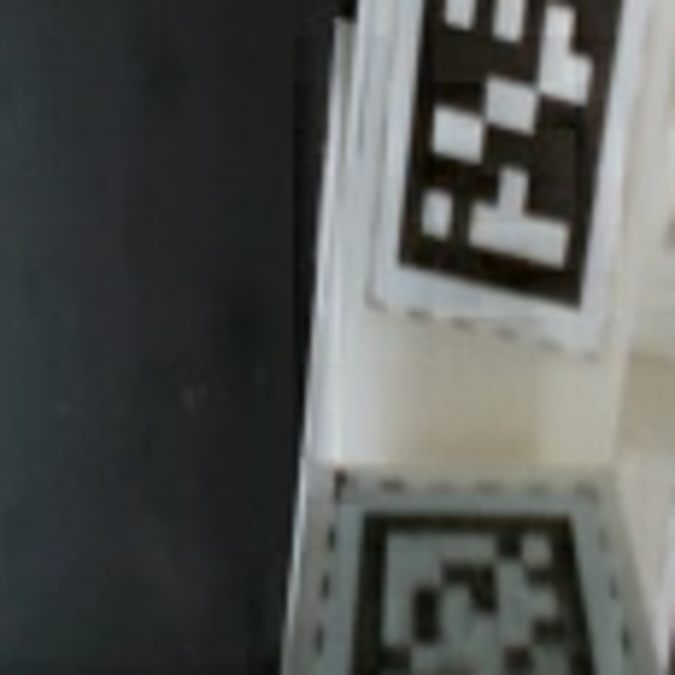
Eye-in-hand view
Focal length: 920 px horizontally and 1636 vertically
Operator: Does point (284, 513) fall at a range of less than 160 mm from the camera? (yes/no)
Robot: No
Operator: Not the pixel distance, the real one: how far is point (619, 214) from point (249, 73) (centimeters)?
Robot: 11.1 cm
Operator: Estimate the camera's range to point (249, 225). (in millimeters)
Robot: 197 mm
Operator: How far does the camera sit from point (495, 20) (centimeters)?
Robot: 8.8 cm
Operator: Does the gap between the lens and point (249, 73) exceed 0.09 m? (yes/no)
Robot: Yes
